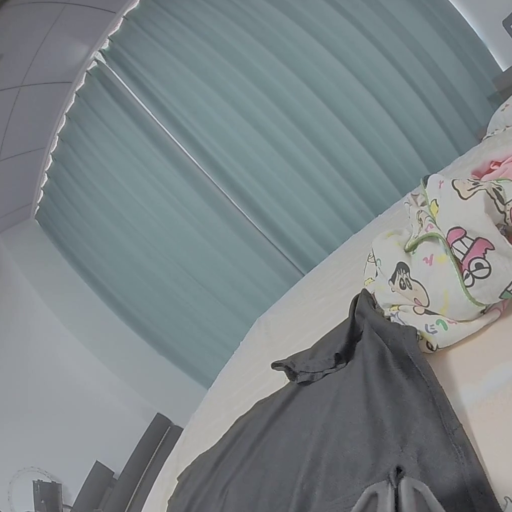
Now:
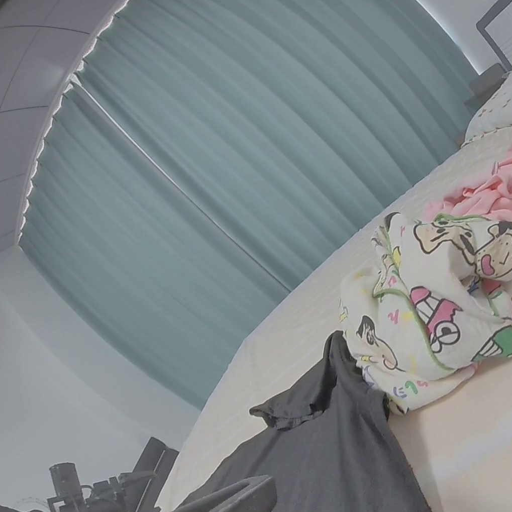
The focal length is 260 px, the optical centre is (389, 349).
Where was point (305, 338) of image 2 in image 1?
[326, 307]
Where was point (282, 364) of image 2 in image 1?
[300, 332]
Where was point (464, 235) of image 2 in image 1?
[496, 188]
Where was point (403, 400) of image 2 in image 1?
[434, 336]
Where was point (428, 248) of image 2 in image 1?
[465, 196]
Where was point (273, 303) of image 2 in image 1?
[289, 284]
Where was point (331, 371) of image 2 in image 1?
[356, 327]
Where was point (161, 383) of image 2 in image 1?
[170, 360]
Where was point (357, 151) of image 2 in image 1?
[380, 140]
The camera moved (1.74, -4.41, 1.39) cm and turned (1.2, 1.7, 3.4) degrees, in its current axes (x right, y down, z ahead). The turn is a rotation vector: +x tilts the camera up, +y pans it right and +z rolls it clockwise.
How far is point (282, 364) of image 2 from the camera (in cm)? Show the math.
Same point in image 1: (300, 332)
Lens distortion: too large to triangulate
Depth by eye ≈ 53.2 cm
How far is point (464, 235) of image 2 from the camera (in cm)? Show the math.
Same point in image 1: (496, 188)
Lens distortion: too large to triangulate
Depth by eye ≈ 15.2 cm
